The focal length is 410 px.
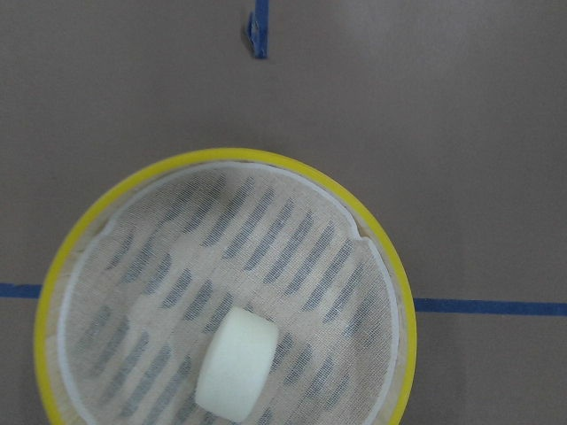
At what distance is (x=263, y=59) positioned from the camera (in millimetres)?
294

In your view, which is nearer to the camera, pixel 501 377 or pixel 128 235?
pixel 128 235

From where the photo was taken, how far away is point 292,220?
26.7 centimetres

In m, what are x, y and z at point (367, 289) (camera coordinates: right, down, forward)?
(0.053, 0.047, 0.259)

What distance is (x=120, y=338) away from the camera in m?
0.26

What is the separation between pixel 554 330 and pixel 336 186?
0.655 feet

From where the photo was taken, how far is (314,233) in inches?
10.51

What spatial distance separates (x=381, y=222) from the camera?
0.29 metres

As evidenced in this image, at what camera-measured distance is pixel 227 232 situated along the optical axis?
26.8cm

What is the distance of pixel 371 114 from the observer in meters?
0.30

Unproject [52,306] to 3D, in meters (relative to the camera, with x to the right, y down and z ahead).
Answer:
(-0.135, 0.054, 0.241)

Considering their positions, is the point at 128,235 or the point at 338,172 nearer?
the point at 128,235

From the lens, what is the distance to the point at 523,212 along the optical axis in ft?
0.98

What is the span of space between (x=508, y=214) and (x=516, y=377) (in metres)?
0.12

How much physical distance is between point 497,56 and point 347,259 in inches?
7.51

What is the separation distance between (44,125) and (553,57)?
0.37 metres

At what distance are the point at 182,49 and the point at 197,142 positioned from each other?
67mm

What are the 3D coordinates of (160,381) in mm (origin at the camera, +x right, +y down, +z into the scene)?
(-78, 106, 261)

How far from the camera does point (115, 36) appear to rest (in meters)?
0.29

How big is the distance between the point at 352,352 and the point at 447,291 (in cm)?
8.8

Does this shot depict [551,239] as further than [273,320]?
Yes
